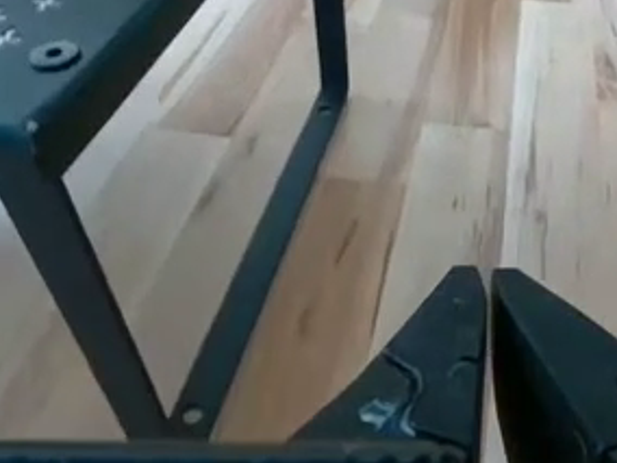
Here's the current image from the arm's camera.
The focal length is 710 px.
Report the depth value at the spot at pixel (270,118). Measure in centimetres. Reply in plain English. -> Roughly 35.6 cm.
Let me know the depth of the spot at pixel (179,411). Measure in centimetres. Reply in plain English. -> It's roughly 24.2 cm from the lens.
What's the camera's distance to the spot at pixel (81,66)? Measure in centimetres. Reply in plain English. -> Its depth is about 14.4 cm.
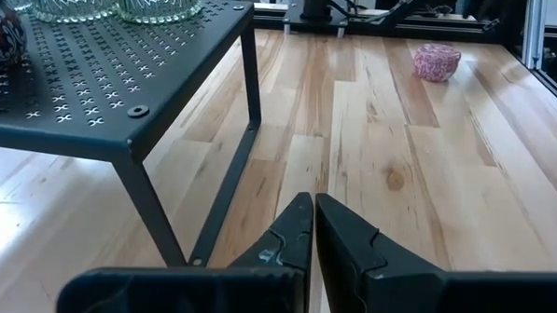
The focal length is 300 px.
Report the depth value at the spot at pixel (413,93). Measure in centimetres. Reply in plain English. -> Roughly 43.1 cm.
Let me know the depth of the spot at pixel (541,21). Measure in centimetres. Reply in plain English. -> It's roughly 50.8 cm from the lens.
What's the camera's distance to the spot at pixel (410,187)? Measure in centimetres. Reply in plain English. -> Its depth is about 29.1 cm.
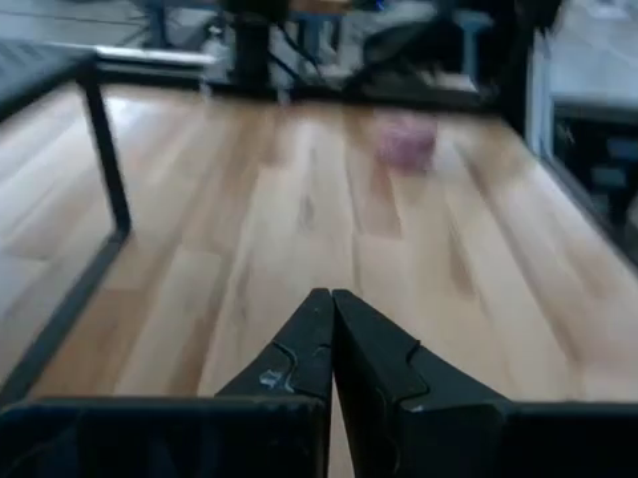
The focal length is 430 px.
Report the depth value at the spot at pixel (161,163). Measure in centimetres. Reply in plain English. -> Roughly 42.4 cm.
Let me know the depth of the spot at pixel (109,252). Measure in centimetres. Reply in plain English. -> It's roughly 30.7 cm from the lens.
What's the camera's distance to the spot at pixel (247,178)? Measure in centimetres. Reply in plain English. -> Its depth is about 41.8 cm.
